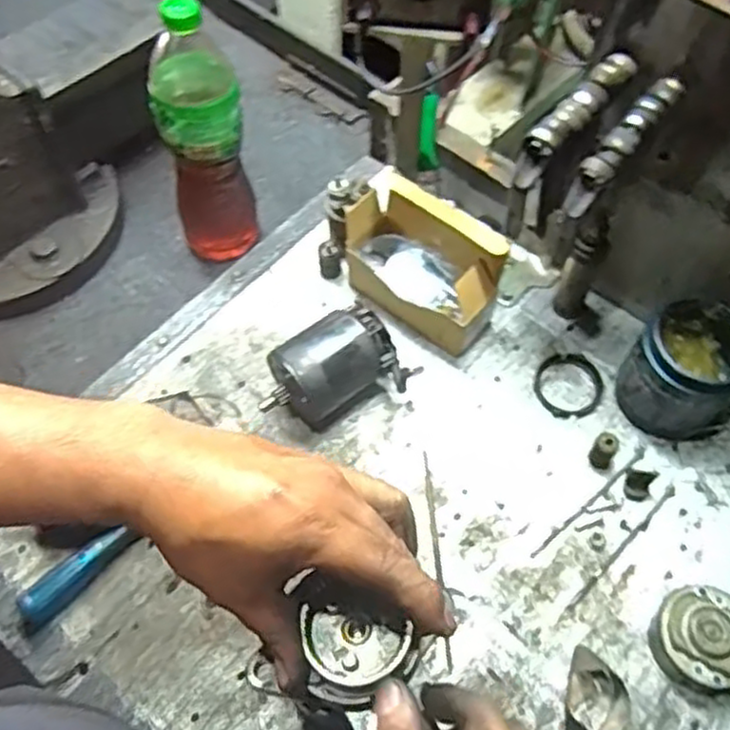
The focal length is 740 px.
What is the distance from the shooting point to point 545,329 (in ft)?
2.367

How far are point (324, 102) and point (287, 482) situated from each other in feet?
2.254

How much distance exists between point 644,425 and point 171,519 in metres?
0.464

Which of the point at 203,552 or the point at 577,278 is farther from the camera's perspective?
the point at 577,278

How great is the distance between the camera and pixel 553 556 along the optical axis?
1.998 feet

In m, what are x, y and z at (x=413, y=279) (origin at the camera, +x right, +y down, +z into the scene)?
(0.046, -0.080, 0.686)

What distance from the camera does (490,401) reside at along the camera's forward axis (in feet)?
2.252

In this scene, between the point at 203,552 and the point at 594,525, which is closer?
the point at 203,552

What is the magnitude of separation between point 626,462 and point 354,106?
1.795 ft

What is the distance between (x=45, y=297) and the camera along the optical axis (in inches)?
29.36

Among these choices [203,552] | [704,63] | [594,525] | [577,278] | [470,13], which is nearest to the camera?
[203,552]

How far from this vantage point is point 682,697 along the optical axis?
21.82 inches

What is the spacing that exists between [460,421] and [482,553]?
123 mm

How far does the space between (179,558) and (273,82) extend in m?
0.731

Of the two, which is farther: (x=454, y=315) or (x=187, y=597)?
(x=454, y=315)

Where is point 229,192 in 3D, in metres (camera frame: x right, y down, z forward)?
(-0.131, -0.169, 0.724)

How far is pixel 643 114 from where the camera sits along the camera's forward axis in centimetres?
50.3

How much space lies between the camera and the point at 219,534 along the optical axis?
352 millimetres

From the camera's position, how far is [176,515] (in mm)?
359

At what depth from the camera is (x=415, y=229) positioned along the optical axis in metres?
0.710

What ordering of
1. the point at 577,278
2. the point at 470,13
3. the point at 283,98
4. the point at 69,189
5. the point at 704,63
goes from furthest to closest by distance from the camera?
the point at 283,98 > the point at 69,189 > the point at 577,278 > the point at 470,13 > the point at 704,63

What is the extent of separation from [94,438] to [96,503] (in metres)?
0.031

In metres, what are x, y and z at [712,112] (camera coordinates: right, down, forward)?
(0.248, -0.180, 0.511)
